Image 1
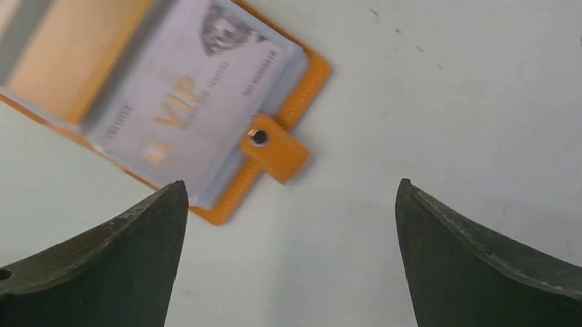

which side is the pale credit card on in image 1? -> left
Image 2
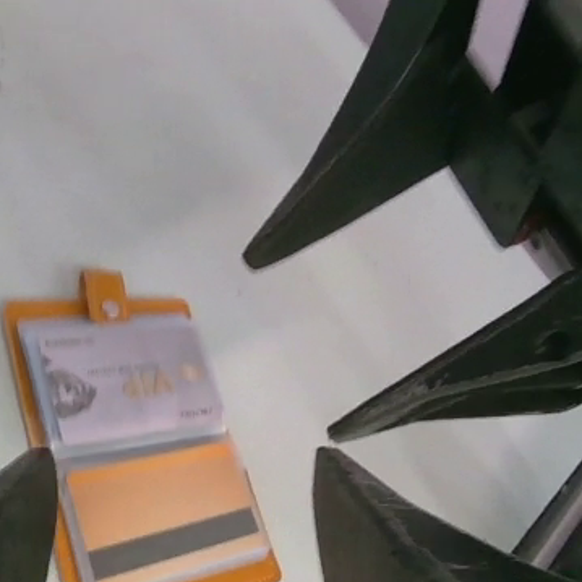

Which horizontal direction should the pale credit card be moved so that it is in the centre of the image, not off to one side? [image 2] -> right
